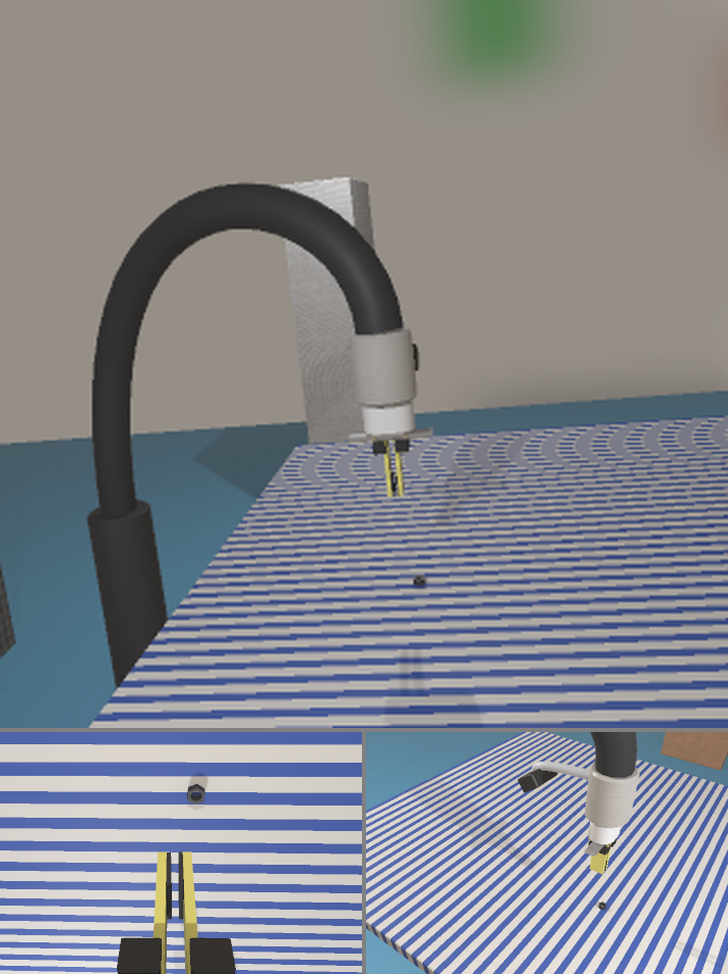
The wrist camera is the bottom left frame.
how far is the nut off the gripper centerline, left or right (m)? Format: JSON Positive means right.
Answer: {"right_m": 0.020}
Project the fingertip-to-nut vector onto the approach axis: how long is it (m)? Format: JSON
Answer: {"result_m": 0.097}
